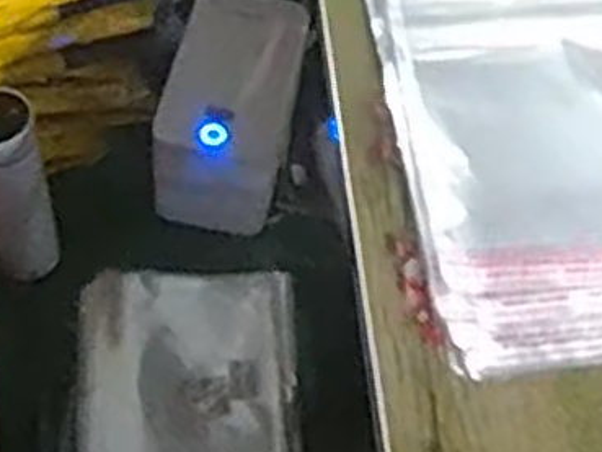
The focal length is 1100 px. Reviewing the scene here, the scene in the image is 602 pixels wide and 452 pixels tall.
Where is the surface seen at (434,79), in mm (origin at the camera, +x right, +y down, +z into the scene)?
(82, -90, 669)

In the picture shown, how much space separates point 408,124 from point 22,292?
1.704ft

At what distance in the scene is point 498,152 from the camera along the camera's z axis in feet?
2.106

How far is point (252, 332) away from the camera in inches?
41.18

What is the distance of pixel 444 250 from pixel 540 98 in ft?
0.421

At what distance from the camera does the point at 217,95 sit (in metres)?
1.031

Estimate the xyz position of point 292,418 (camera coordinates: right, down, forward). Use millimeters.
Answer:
(-8, 176, 1017)

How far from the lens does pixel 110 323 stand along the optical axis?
3.402ft

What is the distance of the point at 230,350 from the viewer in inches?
40.84

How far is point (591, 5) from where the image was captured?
27.76 inches

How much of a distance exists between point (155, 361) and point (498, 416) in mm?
525

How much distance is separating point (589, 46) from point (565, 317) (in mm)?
194

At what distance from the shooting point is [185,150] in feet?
3.401

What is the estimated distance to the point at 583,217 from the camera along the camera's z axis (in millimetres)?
621

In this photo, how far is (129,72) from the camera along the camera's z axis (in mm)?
1114

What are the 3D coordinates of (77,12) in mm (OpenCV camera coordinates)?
(-198, -189, 957)
